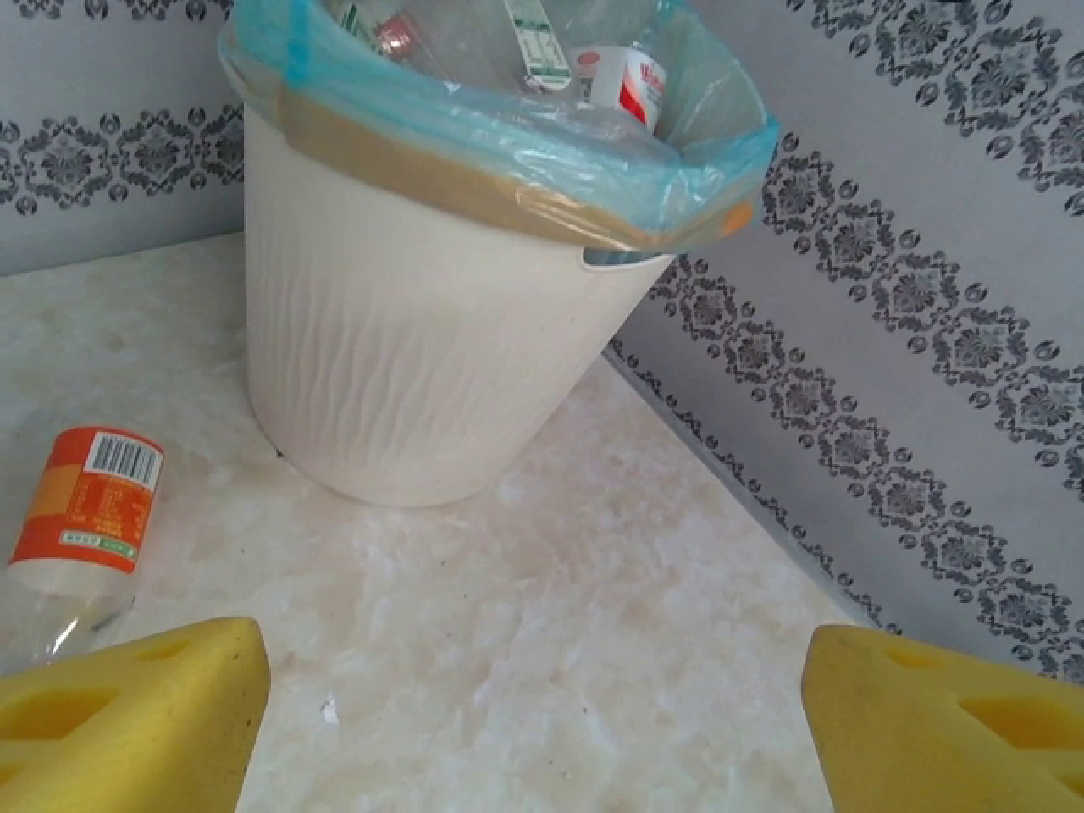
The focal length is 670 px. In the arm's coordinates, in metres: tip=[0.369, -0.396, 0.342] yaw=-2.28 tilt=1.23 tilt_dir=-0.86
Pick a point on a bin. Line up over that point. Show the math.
Bin: pixel (407, 339)
Going straight down, the gripper lands: below the picture
Gap right in the picture ≈ -0.011 m
Gap up in the picture ≈ 0.206 m
Picture right, in the arm's axes = (cos(yaw), sin(yaw)) = (cos(-2.28), sin(-2.28)) = (-0.651, -0.759)
Picture up, in the arm's axes = (-sin(yaw), cos(yaw)) = (0.759, -0.651)
Move = gap right × picture right + gap up × picture up = -0.011 × (-0.651, -0.759) + 0.206 × (0.759, -0.651) = (0.164, -0.126) m
Target = tip + move = (0.369, -0.396) + (0.164, -0.126) = (0.533, -0.522) m
Distance to move = √(0.164² + (-0.126)²) = 0.207 m
Lined up before the move (within 0.02 m)? 0.207 ≥ 0.02, so no
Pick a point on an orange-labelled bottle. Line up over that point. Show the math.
Orange-labelled bottle: pixel (77, 525)
Going straight down, the gripper lands: below the picture
Gap right in the picture ≈ -0.140 m
Gap up in the picture ≈ 0.140 m
Picture right, in the arm's axes = (cos(yaw), sin(yaw)) = (cos(-2.28), sin(-2.28)) = (-0.651, -0.759)
Picture up, in the arm's axes = (-sin(yaw), cos(yaw)) = (0.759, -0.651)
Move = gap right × picture right + gap up × picture up = -0.140 × (-0.651, -0.759) + 0.140 × (0.759, -0.651) = (0.197, 0.015) m
Target = tip + move = (0.369, -0.396) + (0.197, 0.015) = (0.566, -0.381) m
Distance to move = √(0.197² + 0.015²) = 0.198 m
Lined up before the move (within 0.02 m)? 0.198 ≥ 0.02, so no
